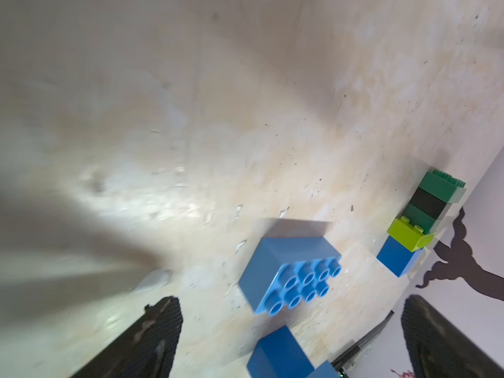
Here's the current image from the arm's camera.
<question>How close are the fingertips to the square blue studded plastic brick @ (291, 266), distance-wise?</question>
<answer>0.033 metres.</answer>
